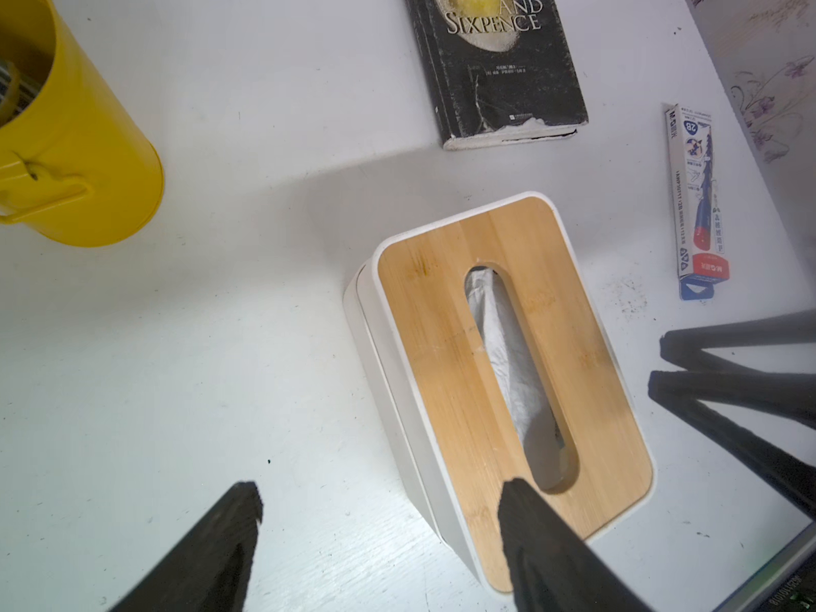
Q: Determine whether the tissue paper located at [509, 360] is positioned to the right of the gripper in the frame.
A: Yes.
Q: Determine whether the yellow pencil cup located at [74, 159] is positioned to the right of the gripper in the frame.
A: No.
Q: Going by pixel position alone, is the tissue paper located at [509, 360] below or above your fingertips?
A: The tissue paper located at [509, 360] appears above the fingertips in the 2D image.
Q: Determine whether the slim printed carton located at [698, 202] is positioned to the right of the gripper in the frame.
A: Yes.
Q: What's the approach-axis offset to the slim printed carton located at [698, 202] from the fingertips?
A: 0.302 m from the fingertips.
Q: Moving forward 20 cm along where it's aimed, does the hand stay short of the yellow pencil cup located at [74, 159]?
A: No.
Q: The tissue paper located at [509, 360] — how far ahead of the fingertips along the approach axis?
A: Close to 0.114 m.
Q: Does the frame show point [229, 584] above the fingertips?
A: No.
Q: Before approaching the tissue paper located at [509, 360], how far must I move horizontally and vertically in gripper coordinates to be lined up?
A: Move the gripper 0.079 m right and 0.039 m down.
